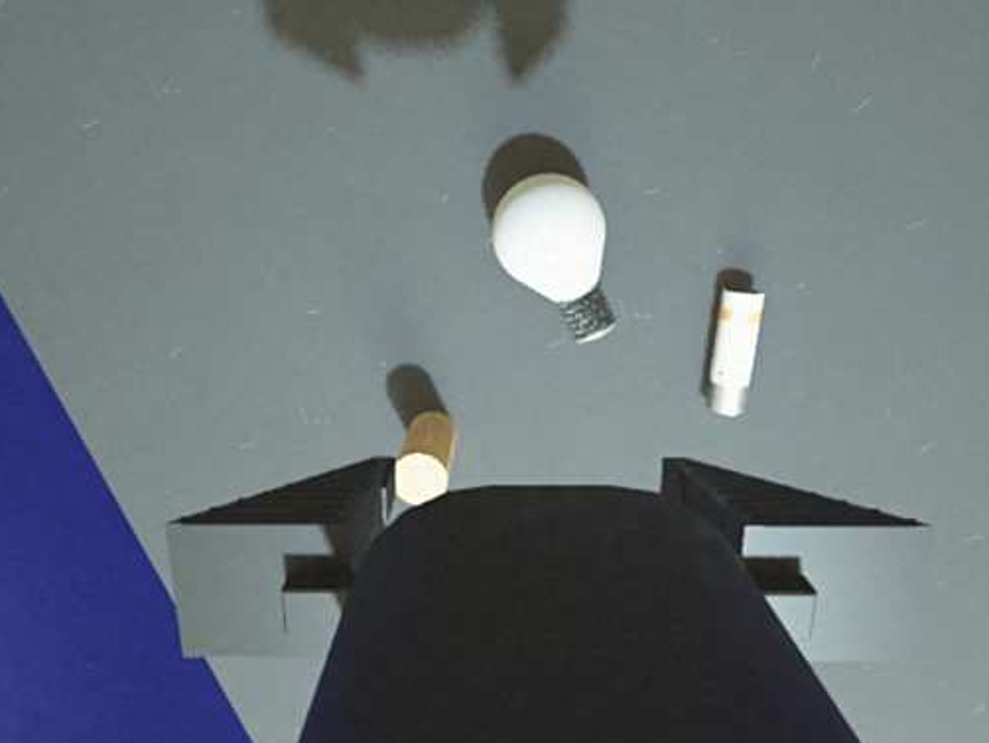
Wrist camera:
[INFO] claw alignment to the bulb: 0.022 m right and 0.043 m up.
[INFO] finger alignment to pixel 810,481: 0.189 m right and 0.107 m down.
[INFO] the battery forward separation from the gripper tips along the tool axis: 0.190 m.
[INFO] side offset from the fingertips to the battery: 0.125 m right.
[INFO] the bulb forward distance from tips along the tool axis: 0.154 m.
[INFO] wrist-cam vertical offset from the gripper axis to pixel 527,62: 0.135 m up.
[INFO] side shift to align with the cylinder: 0.044 m left.
